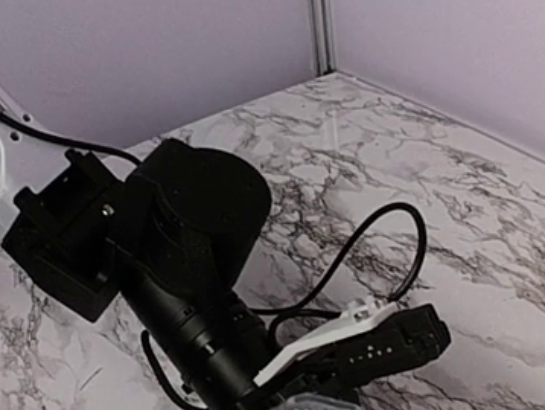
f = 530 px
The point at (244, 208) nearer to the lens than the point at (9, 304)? yes
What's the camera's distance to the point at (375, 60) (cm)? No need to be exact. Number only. 89
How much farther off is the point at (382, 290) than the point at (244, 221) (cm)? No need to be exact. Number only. 23
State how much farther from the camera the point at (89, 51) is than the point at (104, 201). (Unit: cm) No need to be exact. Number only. 46
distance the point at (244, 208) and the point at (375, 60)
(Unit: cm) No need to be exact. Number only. 71
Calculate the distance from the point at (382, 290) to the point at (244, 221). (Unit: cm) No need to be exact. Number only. 26
